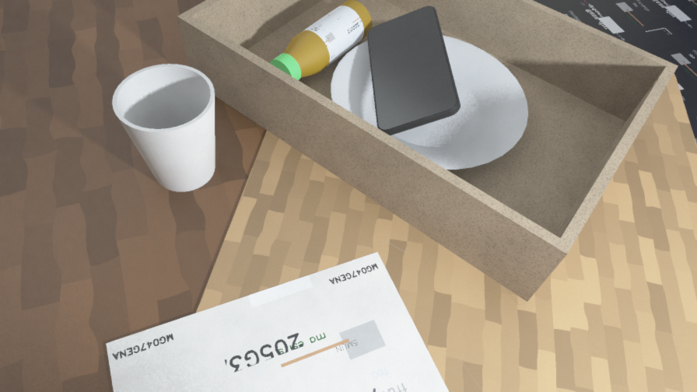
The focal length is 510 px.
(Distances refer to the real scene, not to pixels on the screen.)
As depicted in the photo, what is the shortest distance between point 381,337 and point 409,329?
2.2cm

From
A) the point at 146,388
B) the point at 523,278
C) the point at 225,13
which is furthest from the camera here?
the point at 225,13

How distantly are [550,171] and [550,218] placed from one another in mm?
56

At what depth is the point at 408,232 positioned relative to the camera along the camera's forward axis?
16.94 inches

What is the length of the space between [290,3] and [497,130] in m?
0.269

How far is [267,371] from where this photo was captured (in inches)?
13.93

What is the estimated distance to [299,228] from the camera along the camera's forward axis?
1.394ft

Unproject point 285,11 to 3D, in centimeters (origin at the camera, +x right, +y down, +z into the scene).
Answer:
(-7.1, -20.6, 56.8)

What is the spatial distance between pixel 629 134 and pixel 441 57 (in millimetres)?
171

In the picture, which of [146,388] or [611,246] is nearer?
[146,388]

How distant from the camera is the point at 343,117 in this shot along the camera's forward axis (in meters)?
0.400

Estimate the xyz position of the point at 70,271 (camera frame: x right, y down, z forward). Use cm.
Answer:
(-21.2, 5.8, 38.9)

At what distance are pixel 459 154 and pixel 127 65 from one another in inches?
13.73

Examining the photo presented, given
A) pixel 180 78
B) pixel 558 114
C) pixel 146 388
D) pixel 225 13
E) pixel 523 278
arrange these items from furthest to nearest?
pixel 558 114 > pixel 225 13 > pixel 180 78 > pixel 523 278 > pixel 146 388

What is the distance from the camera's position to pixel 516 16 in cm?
53.0

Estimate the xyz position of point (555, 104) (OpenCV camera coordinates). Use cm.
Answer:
(21.6, -9.6, 53.5)

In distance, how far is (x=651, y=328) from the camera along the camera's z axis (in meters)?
0.395

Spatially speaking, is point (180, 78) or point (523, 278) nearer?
point (523, 278)

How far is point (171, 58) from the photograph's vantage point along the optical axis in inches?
21.25

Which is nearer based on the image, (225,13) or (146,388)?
(146,388)

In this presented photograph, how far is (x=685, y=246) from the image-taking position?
0.444 m

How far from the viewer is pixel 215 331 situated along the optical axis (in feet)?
1.206

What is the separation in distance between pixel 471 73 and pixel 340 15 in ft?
0.490
